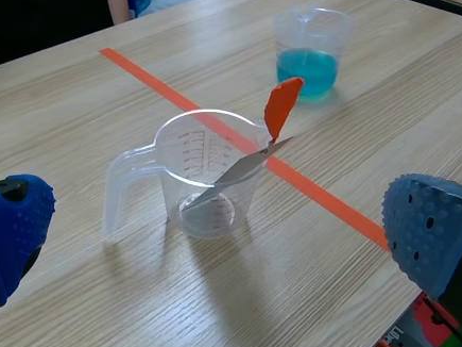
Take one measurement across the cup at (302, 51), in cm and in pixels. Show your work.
Actual span ≈ 7.7 cm
Edges: (277, 47), (339, 58)
Span in pixels = √((339 − 277)² + (58 − 47)²) = 63 px
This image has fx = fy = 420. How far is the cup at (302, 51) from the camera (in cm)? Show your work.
Distance from the camera = focal length × actual span ÷ span in pixels = 420 × 7.7 ÷ 63 = 51.3 cm
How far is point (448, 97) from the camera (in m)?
0.535
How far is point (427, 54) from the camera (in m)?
0.615
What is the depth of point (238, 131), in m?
0.368
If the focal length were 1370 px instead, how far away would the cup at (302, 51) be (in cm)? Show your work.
Distance from the camera = focal length × actual span ÷ span in pixels = 1370 × 7.7 ÷ 63 = 167.4 cm
